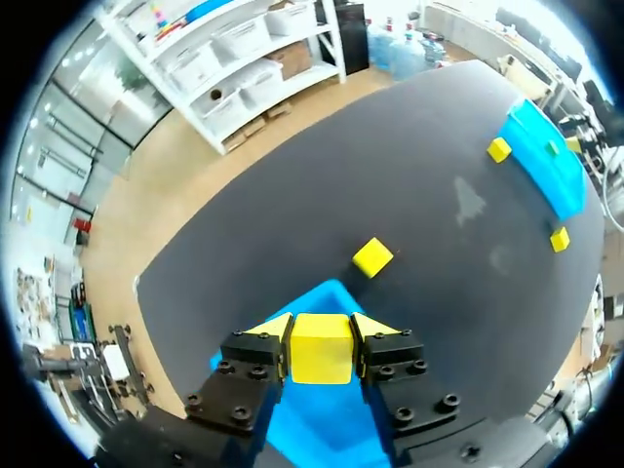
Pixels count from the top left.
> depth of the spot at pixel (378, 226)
I'd say 246 mm.
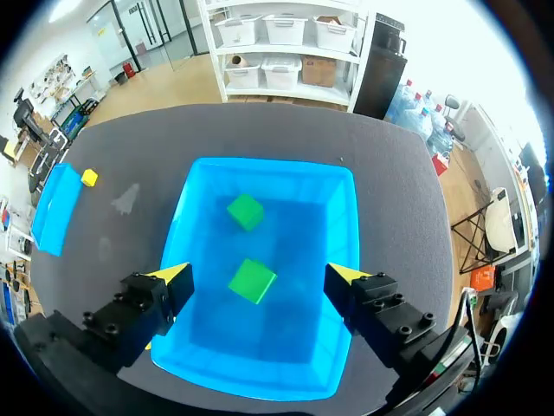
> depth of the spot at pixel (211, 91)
I'd say 1641 mm.
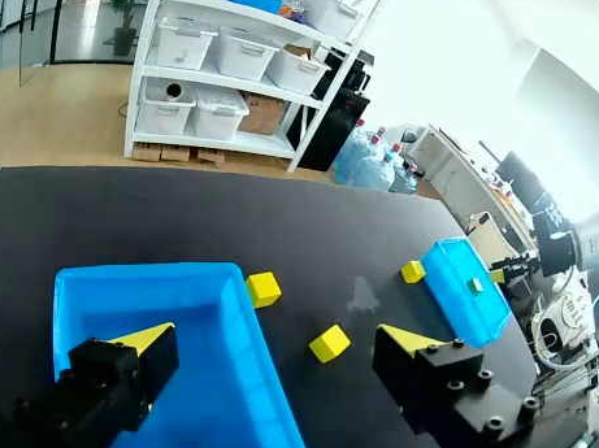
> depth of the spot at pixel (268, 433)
I'd say 191 mm.
